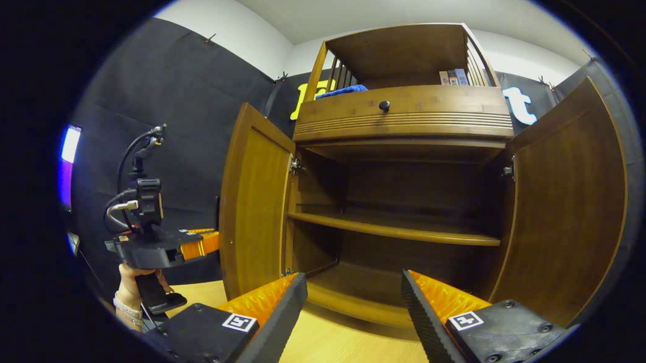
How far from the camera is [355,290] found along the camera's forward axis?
0.57m

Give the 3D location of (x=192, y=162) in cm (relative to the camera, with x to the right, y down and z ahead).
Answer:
(-67.8, -11.2, 84.5)

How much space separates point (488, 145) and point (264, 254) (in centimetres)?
57.7

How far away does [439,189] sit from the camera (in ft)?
2.14

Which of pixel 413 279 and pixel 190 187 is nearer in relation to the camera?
pixel 413 279

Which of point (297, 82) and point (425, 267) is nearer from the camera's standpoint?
point (425, 267)

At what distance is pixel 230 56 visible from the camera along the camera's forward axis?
94.9 centimetres

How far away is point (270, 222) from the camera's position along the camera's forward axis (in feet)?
1.52

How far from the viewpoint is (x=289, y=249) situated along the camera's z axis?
552 mm

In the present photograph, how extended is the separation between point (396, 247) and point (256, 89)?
135.7 centimetres

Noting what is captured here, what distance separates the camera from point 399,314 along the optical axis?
0.40m

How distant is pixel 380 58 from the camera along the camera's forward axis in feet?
2.40

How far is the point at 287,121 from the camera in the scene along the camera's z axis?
46.42 inches

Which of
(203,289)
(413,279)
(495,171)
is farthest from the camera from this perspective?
(203,289)

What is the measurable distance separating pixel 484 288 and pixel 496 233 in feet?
0.49

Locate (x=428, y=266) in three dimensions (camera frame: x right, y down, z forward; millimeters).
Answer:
(400, 383, 622)

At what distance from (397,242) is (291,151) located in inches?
22.12

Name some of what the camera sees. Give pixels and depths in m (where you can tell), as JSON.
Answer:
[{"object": "brown wooden shoe cabinet", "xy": [402, 120], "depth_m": 0.394}, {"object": "dark knob", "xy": [383, 105], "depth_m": 0.409}, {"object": "blue cloth", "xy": [342, 91], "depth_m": 0.552}, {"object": "light wooden floor", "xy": [338, 352]}, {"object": "bare inner shelf", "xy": [393, 229], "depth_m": 0.409}]
